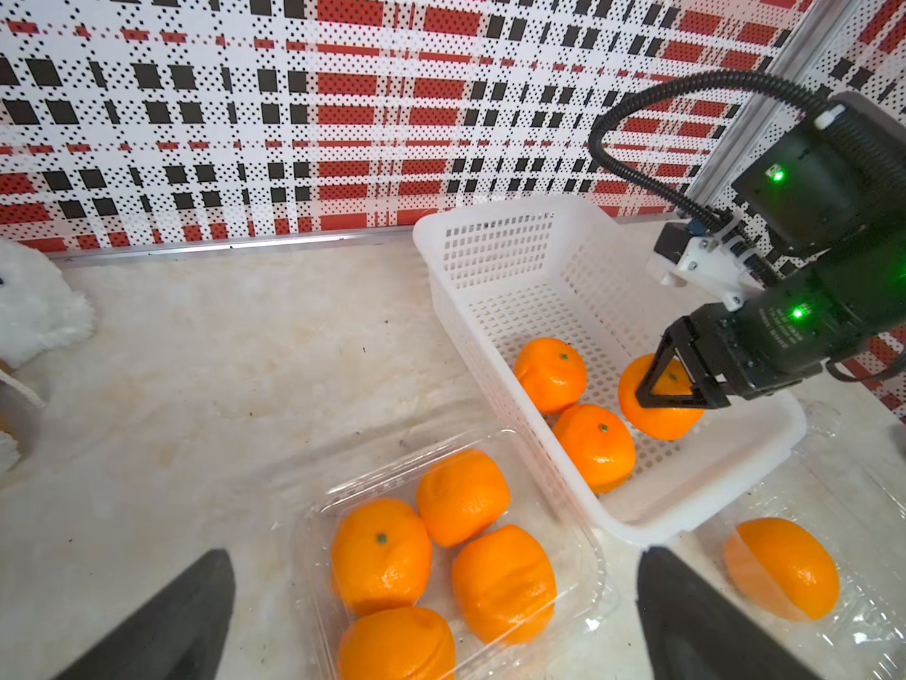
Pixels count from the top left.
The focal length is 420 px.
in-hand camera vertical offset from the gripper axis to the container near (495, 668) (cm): down by 25.4
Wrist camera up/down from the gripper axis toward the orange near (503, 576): down
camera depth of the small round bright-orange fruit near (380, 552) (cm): 28.5
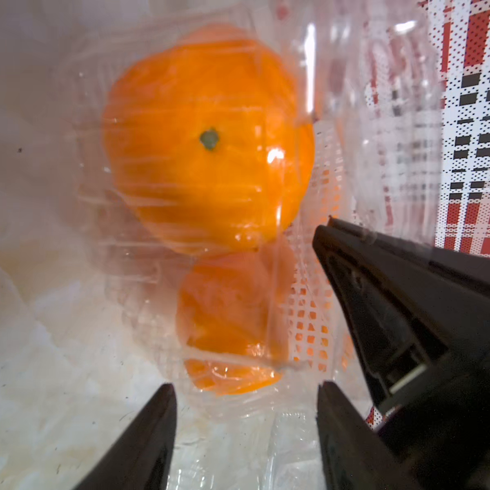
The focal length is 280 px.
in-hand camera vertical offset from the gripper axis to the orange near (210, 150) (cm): up by 7.1
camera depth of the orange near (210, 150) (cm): 9.7
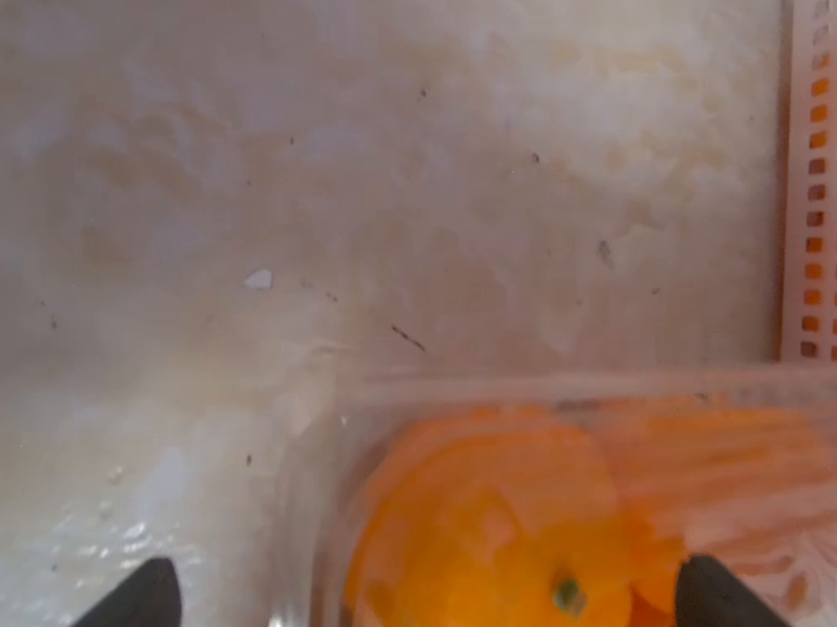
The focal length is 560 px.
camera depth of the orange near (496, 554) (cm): 11.9
